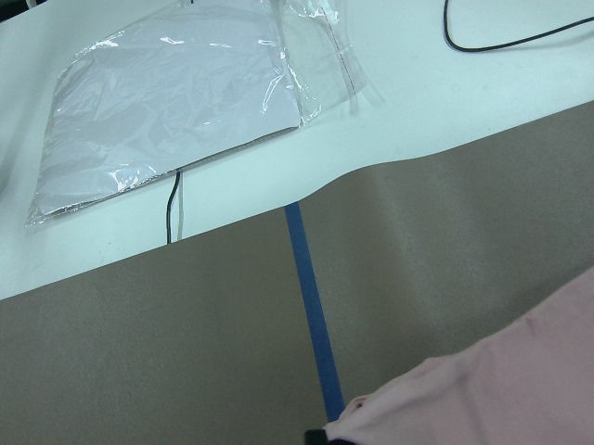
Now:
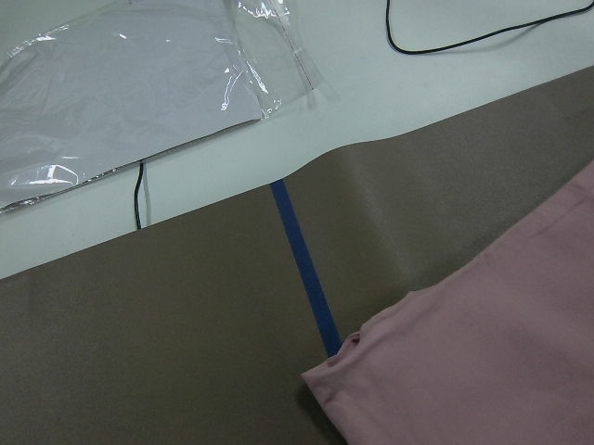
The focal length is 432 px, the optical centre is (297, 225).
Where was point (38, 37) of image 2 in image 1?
[96, 44]
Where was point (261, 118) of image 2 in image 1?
[299, 125]
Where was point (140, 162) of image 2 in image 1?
[177, 171]
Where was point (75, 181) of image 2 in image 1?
[116, 189]
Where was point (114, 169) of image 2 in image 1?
[151, 177]
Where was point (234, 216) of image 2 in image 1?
[243, 242]
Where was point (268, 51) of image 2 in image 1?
[313, 52]
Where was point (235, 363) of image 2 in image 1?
[226, 412]
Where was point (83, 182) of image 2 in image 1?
[122, 190]
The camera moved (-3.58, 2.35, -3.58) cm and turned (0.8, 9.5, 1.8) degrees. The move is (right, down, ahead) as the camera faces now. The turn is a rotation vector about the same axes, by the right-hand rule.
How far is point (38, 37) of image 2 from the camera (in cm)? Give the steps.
Same point in image 1: (96, 44)
Lens distortion: small
Corrected for the turn = (96, 44) rotated by (-0.8, -9.5, -1.8) degrees = (-4, 42)
Parallax in x = -4 − 38 = -42 px
Pixels from centre = -4 − 297 = -301 px
Depth = (focal length × move right − pixels from centre × move ahead) / parallax = (432 × (-3.58) − (-301) × (-3.58)) / (-42) = (-1546.56 − 1077.58) / (-42) = -2624.14 / (-42) = 62.5 cm
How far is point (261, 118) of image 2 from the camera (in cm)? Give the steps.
Same point in image 1: (299, 125)
Lens distortion: small
Corrected for the turn = (299, 125) rotated by (-0.8, -9.5, -1.8) degrees = (224, 131)
Parallax in x = 224 − 261 = -37 px
Pixels from centre = 224 − 297 = -73 px
Depth = (focal length × move right − pixels from centre × move ahead) / parallax = (432 × (-3.58) − (-73) × (-3.58)) / (-37) = (-1546.56 − 261.34) / (-37) = -1807.9 / (-37) = 48.9 cm
